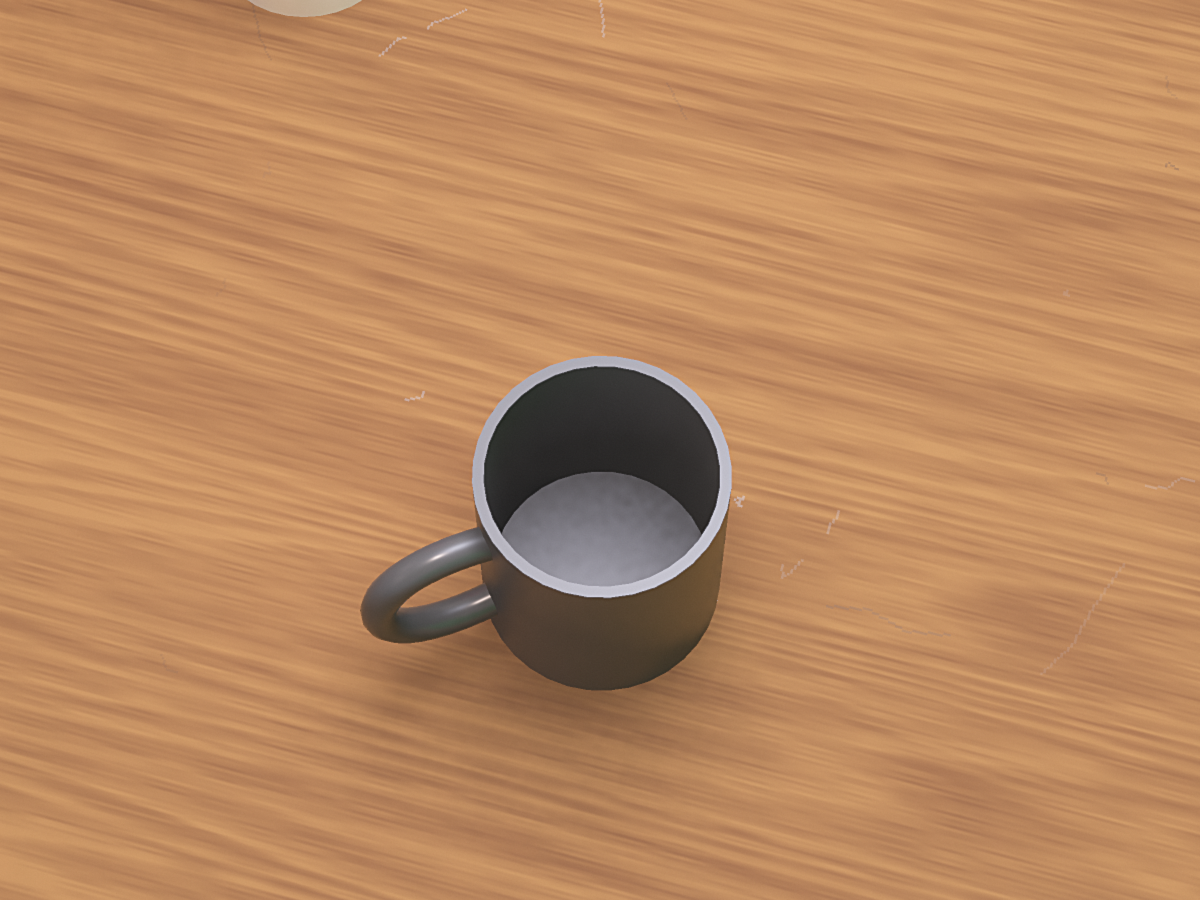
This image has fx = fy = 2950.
How far is the mug seen at 582,515 to the point at 665,289? Answer in millimeters. Reply in plain English.

Estimated: 78 millimeters.

How far is the mug seen at 582,515 from where the picture was taken? Answer in millimeters. Reply in plain English.

I'd estimate 856 millimeters.

is the point at 523,471 closer than 300 millimeters to the camera

no

